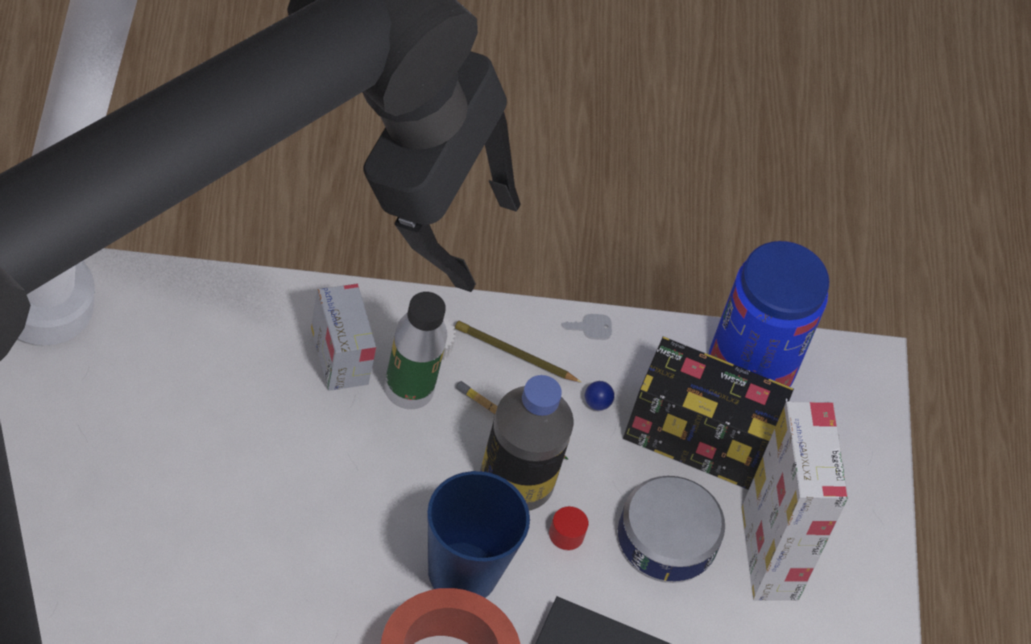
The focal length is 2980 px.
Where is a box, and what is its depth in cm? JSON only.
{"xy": [343, 336], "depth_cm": 245.1}
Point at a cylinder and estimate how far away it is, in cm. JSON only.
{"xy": [569, 528], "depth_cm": 242.7}
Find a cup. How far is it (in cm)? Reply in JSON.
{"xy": [474, 531], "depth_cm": 241.3}
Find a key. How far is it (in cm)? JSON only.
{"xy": [592, 326], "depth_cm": 256.4}
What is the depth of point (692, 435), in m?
2.467
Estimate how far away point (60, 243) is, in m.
1.629
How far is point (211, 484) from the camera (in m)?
2.425
